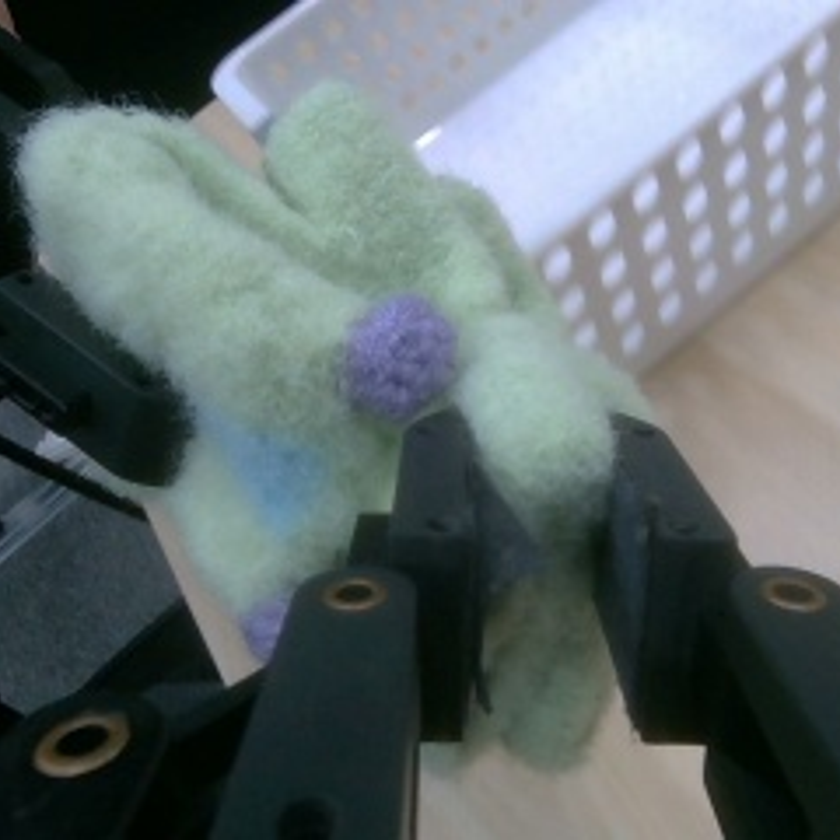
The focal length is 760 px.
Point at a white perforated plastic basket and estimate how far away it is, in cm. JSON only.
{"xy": [523, 78], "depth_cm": 36.9}
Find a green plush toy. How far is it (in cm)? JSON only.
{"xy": [327, 295], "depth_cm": 9.8}
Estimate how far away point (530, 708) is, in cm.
9.7
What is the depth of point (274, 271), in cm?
11.1
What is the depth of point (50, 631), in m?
1.234
